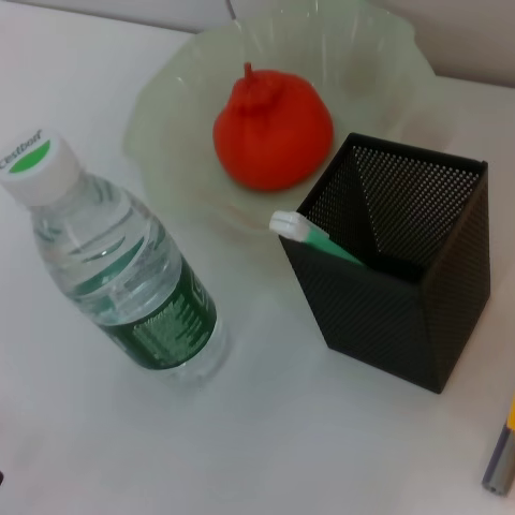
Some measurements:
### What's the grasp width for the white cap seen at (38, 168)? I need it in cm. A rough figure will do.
3

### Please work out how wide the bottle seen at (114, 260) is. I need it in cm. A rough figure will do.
6

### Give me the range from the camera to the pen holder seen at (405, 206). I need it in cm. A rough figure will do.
35

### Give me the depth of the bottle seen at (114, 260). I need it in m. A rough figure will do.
0.30

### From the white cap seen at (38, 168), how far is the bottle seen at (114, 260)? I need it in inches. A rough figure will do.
2

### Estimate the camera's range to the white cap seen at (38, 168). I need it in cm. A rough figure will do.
27

